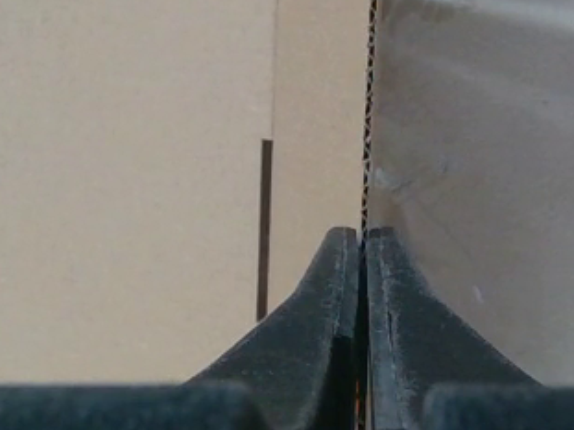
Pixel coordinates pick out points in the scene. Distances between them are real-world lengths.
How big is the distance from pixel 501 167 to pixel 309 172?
0.240ft

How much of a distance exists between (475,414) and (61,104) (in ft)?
0.906

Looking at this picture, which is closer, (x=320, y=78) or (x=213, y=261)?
(x=320, y=78)

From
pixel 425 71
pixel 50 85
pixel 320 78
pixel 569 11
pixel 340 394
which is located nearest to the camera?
pixel 340 394

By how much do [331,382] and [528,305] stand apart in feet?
0.612

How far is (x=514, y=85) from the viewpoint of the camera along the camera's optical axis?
0.253 meters

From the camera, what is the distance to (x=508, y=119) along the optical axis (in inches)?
9.98

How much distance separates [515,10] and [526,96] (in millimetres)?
29

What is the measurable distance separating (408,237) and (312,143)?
0.222ft

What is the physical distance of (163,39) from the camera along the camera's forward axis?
264mm

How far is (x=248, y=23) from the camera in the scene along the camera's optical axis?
0.803 feet

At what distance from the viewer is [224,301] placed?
10.53 inches

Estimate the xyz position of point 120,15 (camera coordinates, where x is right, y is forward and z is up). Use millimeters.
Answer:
(-55, 271, 67)

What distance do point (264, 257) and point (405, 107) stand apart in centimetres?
6.9

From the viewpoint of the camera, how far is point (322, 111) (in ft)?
0.697

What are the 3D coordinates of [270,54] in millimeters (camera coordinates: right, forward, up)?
(-5, 243, 49)

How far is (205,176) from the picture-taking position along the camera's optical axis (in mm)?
264

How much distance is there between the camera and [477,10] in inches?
10.17

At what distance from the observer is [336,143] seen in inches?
8.12

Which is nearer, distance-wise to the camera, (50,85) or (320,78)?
(320,78)

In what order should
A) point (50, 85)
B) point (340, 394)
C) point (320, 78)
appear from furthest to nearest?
1. point (50, 85)
2. point (320, 78)
3. point (340, 394)

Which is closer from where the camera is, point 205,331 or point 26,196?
point 205,331

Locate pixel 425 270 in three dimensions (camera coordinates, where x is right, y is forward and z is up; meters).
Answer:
(0.047, 0.266, -0.018)
